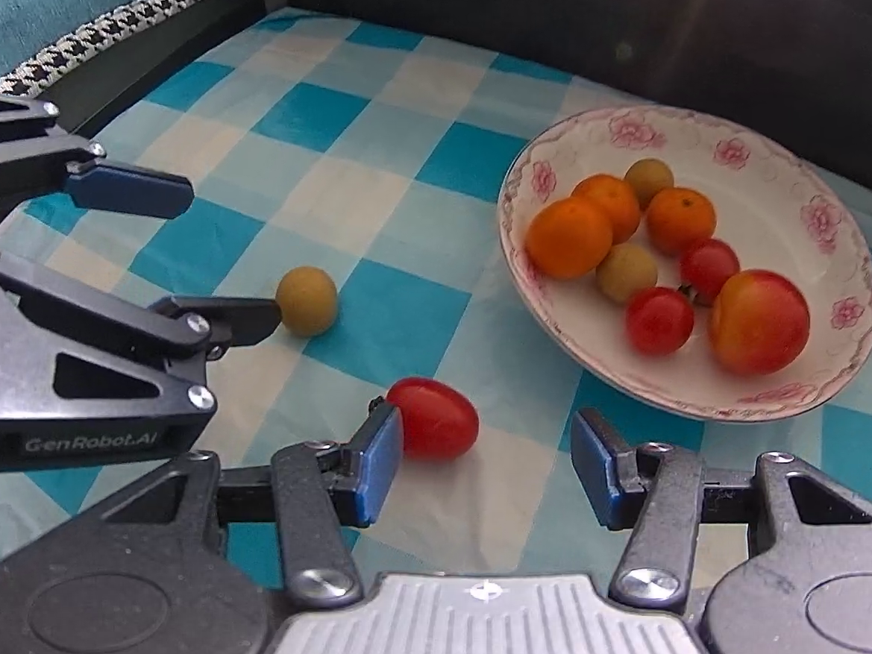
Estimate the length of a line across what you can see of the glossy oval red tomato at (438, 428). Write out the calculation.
Real size: about 3.1 cm
Endpoints: (421, 376), (450, 461)
Size in pixels = sqrt((450 - 421)^2 + (461 - 376)^2) = 90 px
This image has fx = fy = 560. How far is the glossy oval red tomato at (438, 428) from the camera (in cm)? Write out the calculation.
Distance from the camera = focal length * real size / size in pixels = 560 * 3.1 / 90 = 19.3 cm
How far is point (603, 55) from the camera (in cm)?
31.6
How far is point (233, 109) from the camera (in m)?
0.308
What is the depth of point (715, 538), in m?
0.174
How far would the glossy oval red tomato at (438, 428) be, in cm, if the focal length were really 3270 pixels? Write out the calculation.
Distance from the camera = focal length * real size / size in pixels = 3270 * 3.1 / 90 = 112.6 cm
